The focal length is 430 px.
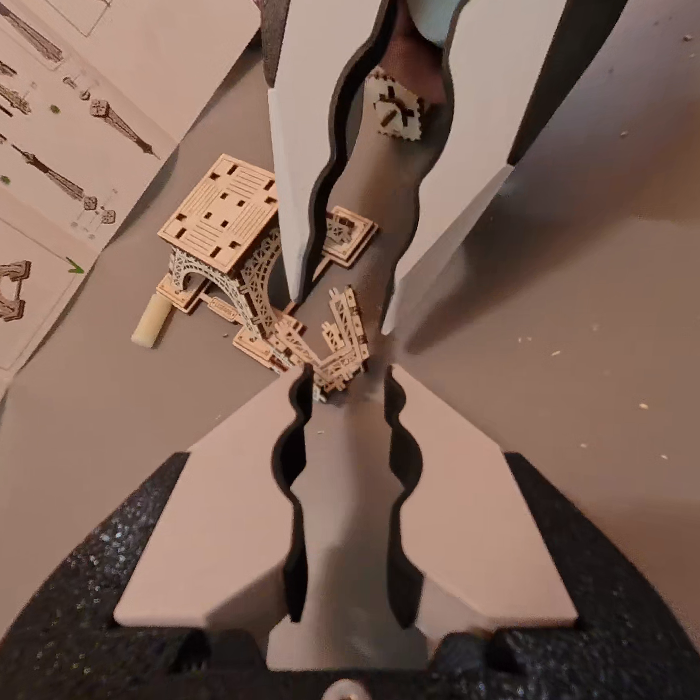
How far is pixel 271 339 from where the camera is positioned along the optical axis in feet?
0.62

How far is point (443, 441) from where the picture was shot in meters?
0.10

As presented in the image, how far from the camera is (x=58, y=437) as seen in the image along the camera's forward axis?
0.676 feet

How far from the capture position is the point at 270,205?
181mm

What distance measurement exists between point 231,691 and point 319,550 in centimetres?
11.3

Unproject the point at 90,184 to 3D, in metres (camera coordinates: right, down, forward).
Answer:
(-0.139, -0.084, 0.246)

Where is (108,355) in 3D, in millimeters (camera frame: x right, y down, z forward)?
(-123, 5, 221)

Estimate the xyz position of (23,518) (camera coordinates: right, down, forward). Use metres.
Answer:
(-0.153, 0.080, 0.191)

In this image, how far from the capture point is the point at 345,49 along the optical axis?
0.13 meters

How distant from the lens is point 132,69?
10.26 inches

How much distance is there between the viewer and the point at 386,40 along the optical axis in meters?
0.14

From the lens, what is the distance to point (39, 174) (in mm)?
234

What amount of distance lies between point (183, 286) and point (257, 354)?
0.184ft

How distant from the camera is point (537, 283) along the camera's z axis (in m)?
0.18

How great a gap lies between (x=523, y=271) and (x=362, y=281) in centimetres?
6.8
